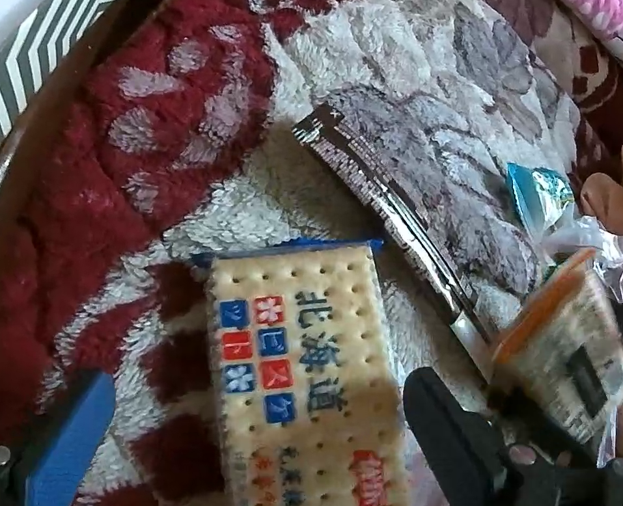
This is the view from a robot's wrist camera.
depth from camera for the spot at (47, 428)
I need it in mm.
The depth is 69 mm.
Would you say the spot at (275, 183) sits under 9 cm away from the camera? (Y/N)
N.
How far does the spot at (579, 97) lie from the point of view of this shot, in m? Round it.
It's about 0.36 m away.
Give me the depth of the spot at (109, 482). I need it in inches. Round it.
That's 4 in.
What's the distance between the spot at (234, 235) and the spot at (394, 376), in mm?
Approximately 75 mm.
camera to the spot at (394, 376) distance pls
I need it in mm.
Approximately 120 mm.
